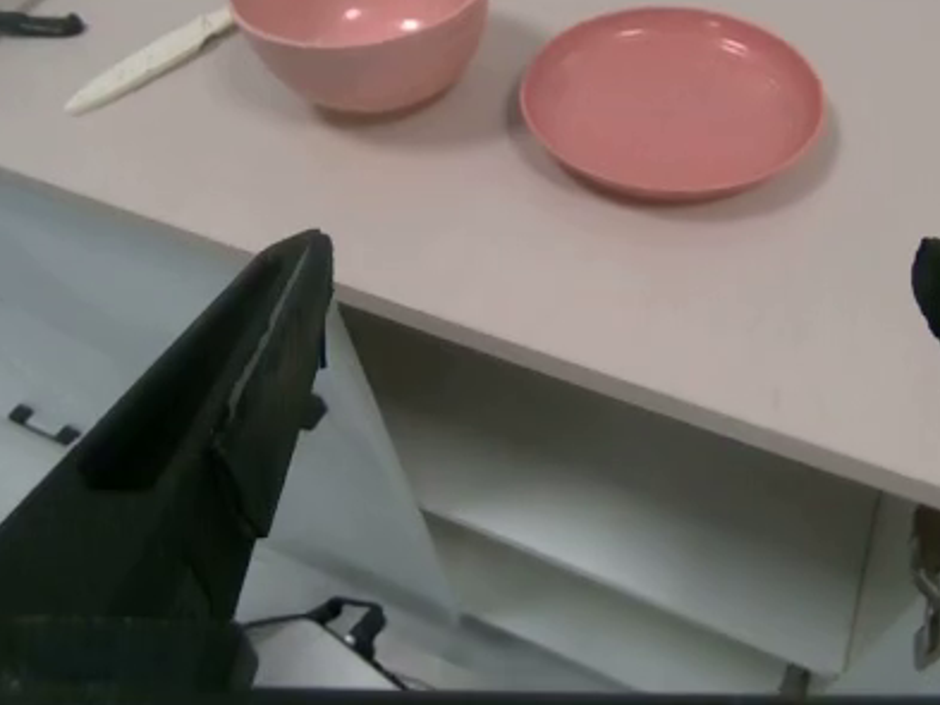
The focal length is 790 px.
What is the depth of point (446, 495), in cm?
73.7
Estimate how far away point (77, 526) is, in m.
0.072
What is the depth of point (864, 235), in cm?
43.9
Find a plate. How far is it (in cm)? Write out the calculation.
Location: (668, 96)
Edges: (520, 105), (823, 105)
Apparent span = 823 − 520 = 303 px
Physical span ≈ 18.6 cm
Distance from the camera = focal length × physical span ÷ apparent span = 790 × 18.6 ÷ 303 = 48.5 cm
